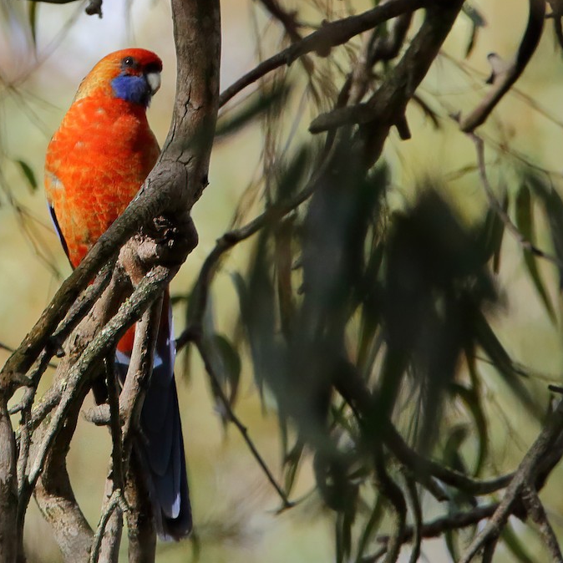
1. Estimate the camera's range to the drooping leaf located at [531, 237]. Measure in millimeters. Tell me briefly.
Around 1048 millimeters.
